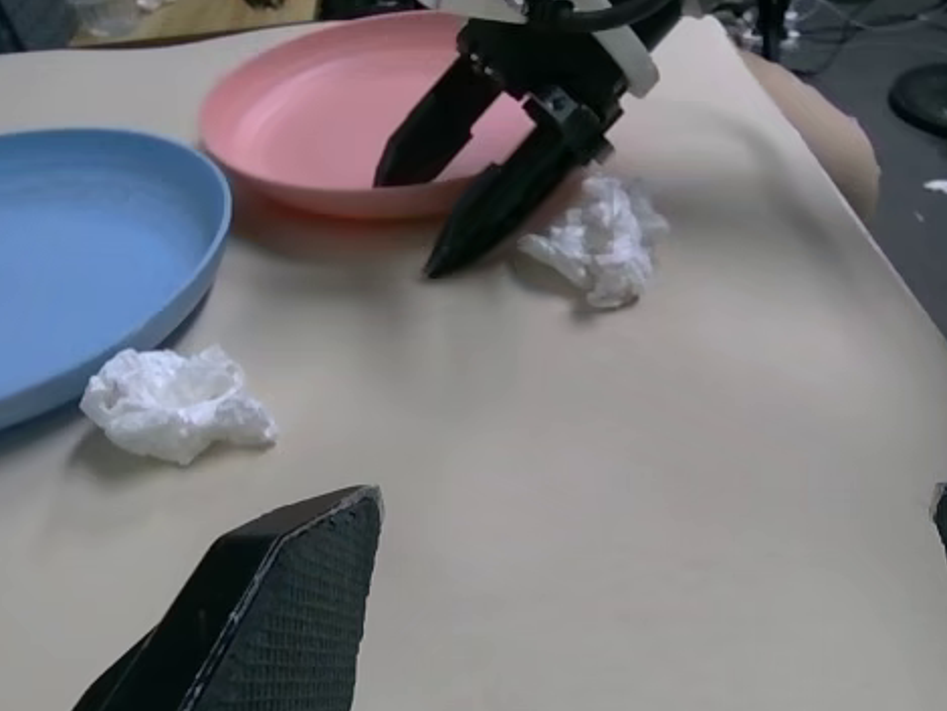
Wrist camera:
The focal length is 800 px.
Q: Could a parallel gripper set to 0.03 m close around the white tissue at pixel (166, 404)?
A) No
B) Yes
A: A)
